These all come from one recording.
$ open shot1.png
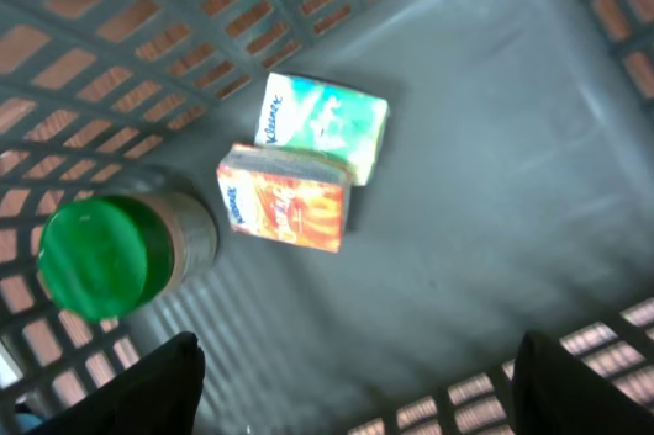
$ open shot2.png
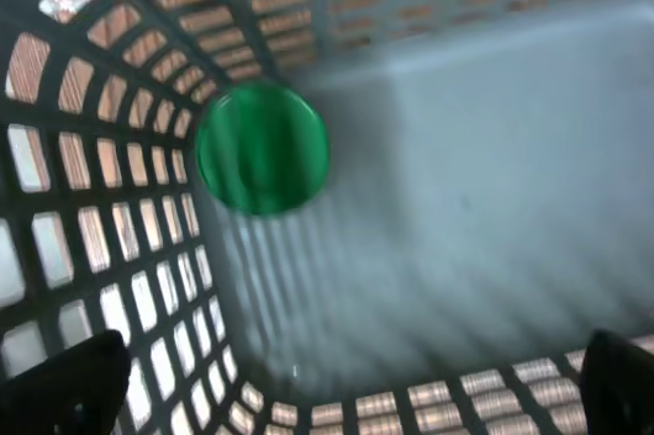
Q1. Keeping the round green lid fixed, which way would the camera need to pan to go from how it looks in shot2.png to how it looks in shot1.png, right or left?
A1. right

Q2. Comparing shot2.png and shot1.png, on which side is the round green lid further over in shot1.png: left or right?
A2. left

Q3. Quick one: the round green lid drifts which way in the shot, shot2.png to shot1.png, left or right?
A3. left

